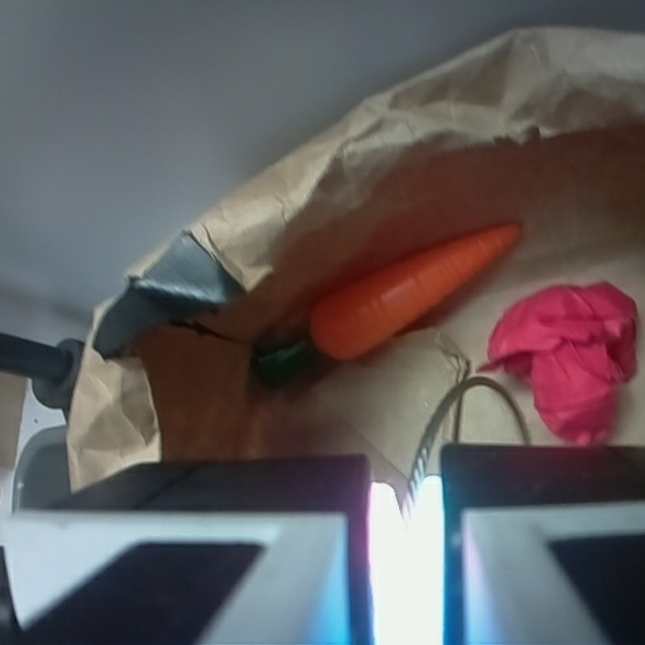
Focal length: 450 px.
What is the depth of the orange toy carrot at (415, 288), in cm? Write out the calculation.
Real size ≈ 12.8 cm
Edge pixels: (254, 370), (517, 238)
Apparent size = √((517 - 254)² + (370 - 238)²) = 294 px
Distance = focal length × real size / apparent size = 450 × 12.8 / 294 = 19.6 cm
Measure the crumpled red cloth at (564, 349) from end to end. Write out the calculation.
Real size ≈ 5.1 cm
Edge pixels: (538, 414), (590, 285)
Apparent size = √((590 - 538)² + (414 - 285)²) = 139 px
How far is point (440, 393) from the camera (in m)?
0.195
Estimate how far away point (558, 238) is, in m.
0.183
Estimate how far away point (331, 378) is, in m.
0.216
